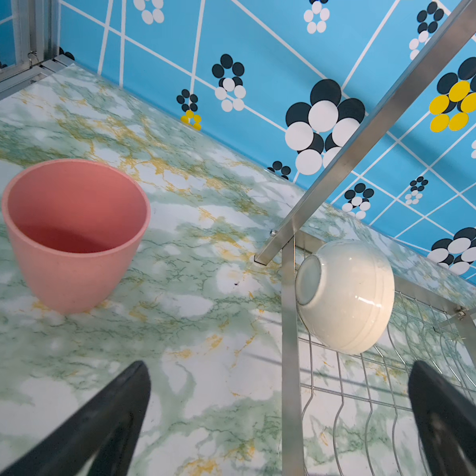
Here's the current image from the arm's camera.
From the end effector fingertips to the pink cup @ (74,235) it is 22.5 cm.
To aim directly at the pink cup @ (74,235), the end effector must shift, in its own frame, down.
